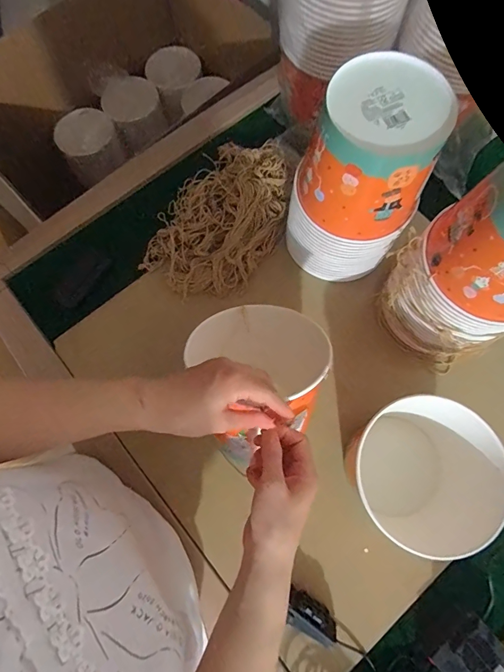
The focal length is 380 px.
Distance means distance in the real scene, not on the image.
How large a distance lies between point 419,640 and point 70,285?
69.5 cm

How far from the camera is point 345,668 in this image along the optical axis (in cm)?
47.2

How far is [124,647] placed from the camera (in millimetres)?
246

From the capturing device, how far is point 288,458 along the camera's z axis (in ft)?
1.22

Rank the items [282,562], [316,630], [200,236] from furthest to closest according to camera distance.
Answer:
1. [200,236]
2. [316,630]
3. [282,562]

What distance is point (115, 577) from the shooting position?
0.927ft

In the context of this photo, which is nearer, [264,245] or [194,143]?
[264,245]

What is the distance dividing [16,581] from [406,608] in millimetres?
482

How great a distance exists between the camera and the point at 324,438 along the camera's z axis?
1.788ft

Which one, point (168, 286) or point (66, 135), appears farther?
point (66, 135)

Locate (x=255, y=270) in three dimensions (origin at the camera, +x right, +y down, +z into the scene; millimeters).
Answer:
(5, -104, 603)

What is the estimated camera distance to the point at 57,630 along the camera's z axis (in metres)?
0.22

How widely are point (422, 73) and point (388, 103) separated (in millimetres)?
52

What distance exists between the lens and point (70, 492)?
317 mm

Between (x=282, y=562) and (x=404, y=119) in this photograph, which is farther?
(x=404, y=119)

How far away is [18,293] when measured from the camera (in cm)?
61.2

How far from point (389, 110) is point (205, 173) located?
0.32 m

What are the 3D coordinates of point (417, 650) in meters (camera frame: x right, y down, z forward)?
(0.203, 0.386, 0.468)

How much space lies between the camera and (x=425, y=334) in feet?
1.70

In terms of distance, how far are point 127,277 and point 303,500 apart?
0.44 meters

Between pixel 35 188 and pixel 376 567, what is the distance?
139.2cm

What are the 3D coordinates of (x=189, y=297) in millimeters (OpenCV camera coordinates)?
(-99, -61, 600)

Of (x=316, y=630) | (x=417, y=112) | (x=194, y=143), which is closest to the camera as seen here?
(x=417, y=112)
